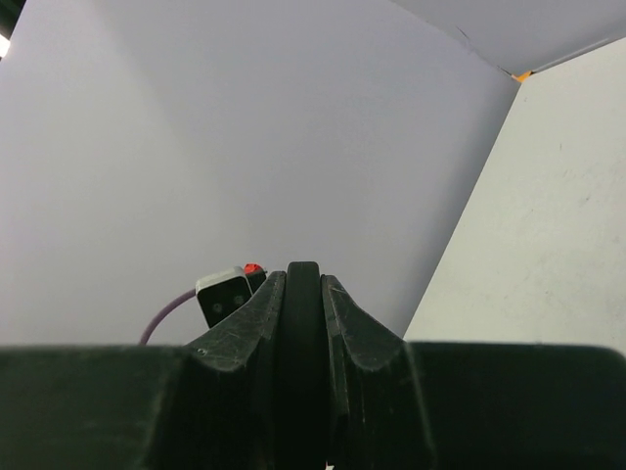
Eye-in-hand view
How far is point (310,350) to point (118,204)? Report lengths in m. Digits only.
0.740

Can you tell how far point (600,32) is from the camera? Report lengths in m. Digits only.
0.653

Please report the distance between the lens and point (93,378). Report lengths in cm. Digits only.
3.2

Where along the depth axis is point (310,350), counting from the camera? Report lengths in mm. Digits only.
99

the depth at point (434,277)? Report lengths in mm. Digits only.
808

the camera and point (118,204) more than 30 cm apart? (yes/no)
yes

